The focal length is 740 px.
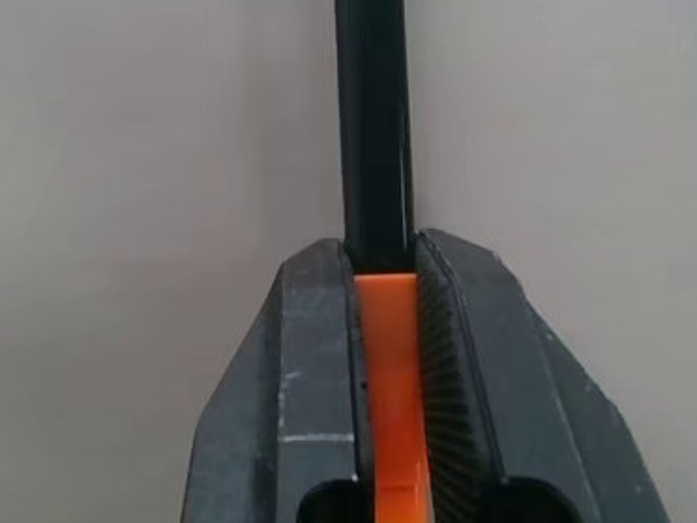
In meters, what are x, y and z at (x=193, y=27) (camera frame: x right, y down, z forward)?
(-0.021, -0.032, 0.098)

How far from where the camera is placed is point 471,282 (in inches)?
3.24

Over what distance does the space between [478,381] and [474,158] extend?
1.58 inches

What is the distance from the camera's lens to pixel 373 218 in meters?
0.093

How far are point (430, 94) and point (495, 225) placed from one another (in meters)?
0.020

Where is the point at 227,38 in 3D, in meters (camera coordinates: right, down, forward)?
(-0.016, -0.030, 0.099)

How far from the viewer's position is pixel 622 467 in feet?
0.208

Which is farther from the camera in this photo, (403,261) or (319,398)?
(403,261)

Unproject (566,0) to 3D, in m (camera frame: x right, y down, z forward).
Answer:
(0.030, -0.035, 0.100)

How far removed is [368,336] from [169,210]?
34 mm

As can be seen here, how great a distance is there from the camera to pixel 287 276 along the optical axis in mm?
84

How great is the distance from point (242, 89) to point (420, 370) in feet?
0.145

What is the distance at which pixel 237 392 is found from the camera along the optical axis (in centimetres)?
6.8

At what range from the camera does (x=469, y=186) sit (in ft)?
0.328

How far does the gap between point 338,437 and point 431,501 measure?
0.024 metres

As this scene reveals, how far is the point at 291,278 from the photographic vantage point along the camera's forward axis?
0.083 metres

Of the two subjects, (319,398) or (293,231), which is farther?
(293,231)

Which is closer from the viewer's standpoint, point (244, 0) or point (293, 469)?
point (293, 469)

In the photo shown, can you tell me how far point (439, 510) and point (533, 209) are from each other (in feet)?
0.140

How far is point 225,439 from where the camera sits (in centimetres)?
6.4

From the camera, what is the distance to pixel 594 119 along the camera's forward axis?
0.327ft
